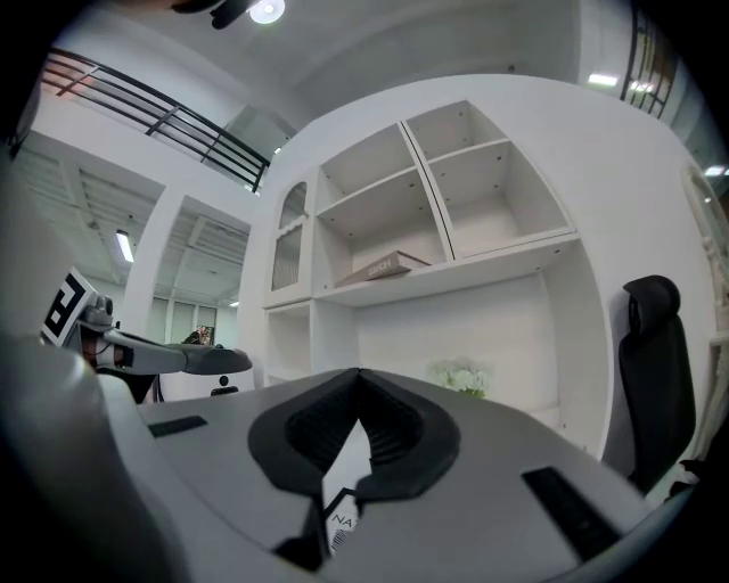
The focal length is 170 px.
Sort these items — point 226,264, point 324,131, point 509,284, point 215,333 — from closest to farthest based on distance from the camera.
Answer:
point 509,284 < point 324,131 < point 226,264 < point 215,333

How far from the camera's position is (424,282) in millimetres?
438

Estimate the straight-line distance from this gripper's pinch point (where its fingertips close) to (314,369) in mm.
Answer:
421

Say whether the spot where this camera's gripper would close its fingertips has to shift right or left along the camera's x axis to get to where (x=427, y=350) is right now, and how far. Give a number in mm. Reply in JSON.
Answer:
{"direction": "right", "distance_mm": 230}

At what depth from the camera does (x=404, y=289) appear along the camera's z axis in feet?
1.604

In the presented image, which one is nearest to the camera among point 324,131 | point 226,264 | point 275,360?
point 275,360

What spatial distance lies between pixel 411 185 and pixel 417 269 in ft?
1.048

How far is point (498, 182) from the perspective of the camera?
17.63 inches

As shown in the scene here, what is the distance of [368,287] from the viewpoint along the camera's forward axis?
0.444 metres

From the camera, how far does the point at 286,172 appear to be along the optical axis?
1538mm

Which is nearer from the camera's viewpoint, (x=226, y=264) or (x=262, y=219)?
(x=262, y=219)

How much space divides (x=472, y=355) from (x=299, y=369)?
0.695m

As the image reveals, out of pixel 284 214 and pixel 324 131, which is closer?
pixel 284 214

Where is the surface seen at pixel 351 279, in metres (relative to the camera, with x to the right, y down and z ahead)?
(-0.031, -0.021, 0.481)

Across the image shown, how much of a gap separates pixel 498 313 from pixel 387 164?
30.39 inches

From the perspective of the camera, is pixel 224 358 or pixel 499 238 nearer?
pixel 499 238

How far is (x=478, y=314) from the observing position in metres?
0.489

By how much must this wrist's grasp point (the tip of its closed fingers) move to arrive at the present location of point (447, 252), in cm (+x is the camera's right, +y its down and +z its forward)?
(19.0, -12.9, 24.1)

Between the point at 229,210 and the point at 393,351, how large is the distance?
6.903 ft

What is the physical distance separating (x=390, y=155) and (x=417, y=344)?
805 millimetres

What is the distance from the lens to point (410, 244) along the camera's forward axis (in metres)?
0.654

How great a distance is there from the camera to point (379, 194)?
532mm

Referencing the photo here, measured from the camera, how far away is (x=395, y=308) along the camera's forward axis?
64.4cm

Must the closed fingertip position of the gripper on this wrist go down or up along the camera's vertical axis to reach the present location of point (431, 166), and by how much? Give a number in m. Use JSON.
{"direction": "up", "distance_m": 0.402}

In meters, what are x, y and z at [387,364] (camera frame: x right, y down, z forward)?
(0.094, 0.291, 0.608)

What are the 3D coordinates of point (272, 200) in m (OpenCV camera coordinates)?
(-0.900, -0.866, 1.511)

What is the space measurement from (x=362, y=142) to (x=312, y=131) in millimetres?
1612
